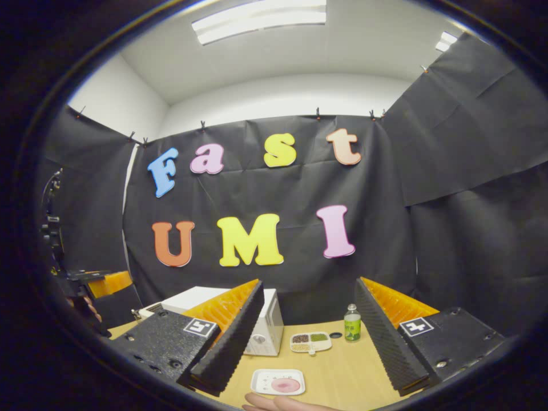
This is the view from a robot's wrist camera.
How far away from the viewer does the microwave seen at (266, 331) sit?
1) 456 mm 2) 311 mm 3) 667 mm 4) 977 mm
=> 1) 456 mm
Along the viewing direction, how far away is the green bottle seen at (353, 323)?
1) 471 mm 2) 200 mm 3) 130 mm 4) 307 mm
=> 1) 471 mm
If you measured straight from the microwave seen at (266, 331) to the green bottle seen at (353, 323) with a ruler, what would you get?
1) 162 mm 2) 306 mm
=> 2) 306 mm
Depth to the divided snack tray seen at (310, 342), please.
1) 356 mm 2) 531 mm 3) 160 mm 4) 239 mm
=> 2) 531 mm
